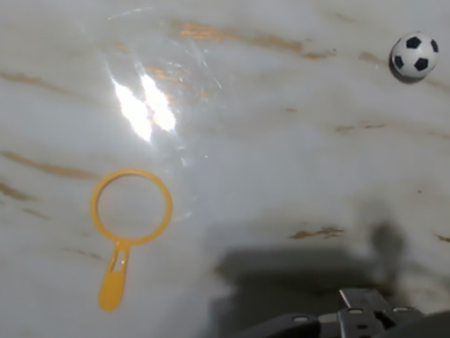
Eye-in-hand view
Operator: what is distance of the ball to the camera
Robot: 15.9 inches, roughly.
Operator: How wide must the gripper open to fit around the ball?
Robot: It measures about 1.4 inches.
